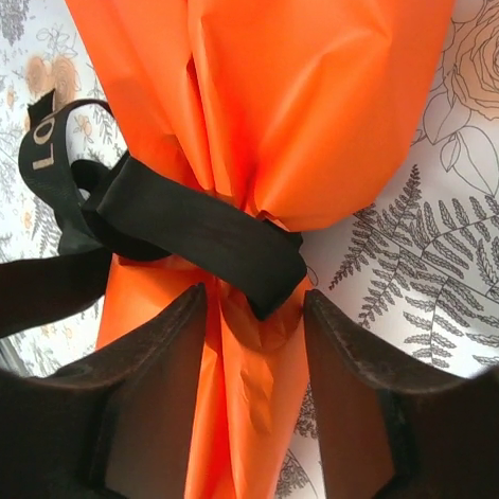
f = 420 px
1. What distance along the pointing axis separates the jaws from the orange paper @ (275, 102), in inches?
1.4
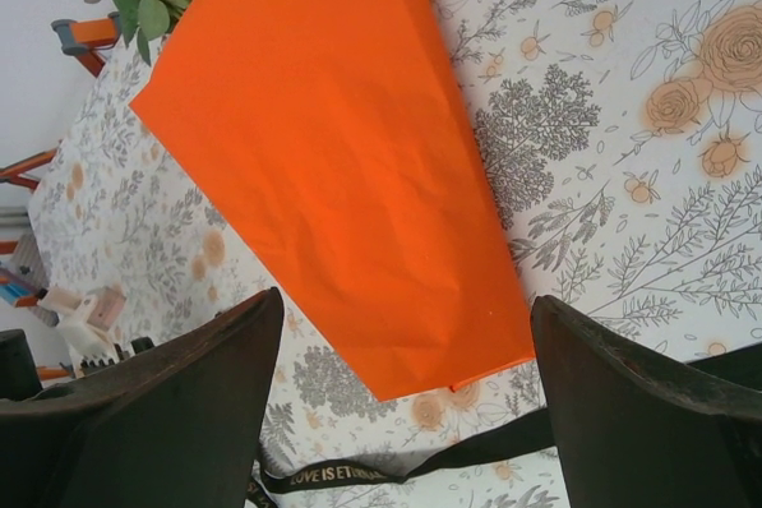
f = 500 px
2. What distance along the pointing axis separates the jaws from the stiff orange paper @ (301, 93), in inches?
9.2
